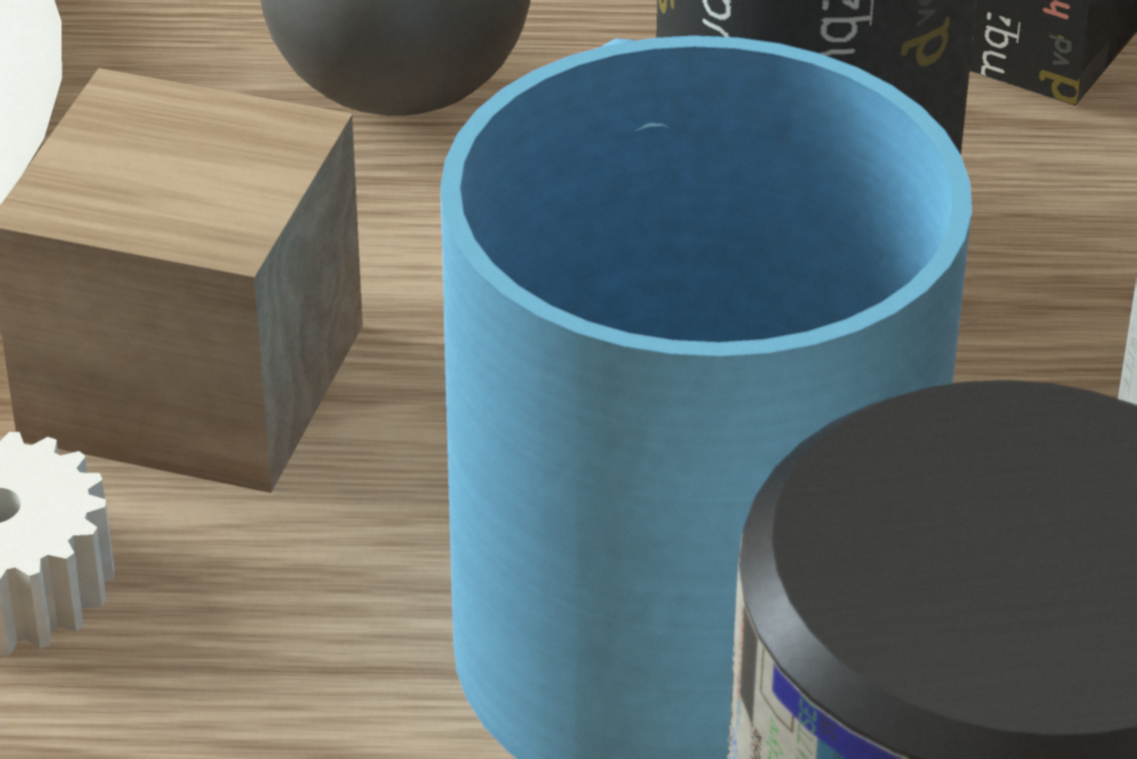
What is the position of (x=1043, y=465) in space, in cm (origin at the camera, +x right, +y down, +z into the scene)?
(6.3, 1.1, 41.5)

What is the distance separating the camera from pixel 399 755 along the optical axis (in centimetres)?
52.4

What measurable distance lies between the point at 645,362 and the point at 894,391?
41mm

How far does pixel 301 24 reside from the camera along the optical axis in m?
0.632

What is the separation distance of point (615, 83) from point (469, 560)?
81mm

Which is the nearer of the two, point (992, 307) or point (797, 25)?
point (797, 25)

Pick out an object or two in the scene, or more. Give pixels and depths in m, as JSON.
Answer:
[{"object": "block", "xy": [180, 277], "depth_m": 0.545}]

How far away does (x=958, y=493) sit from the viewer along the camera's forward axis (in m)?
0.410

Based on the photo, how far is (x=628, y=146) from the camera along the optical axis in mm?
521

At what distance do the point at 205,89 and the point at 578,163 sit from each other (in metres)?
0.096

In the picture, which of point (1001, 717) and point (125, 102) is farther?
point (125, 102)

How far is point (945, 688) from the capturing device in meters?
0.384

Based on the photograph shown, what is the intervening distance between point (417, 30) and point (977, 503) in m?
0.249

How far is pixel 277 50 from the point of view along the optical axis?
2.236 feet

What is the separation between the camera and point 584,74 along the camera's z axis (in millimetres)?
507

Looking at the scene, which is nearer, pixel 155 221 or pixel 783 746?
pixel 783 746

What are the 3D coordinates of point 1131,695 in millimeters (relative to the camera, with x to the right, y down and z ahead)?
(69, 38, 383)

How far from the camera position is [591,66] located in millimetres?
507
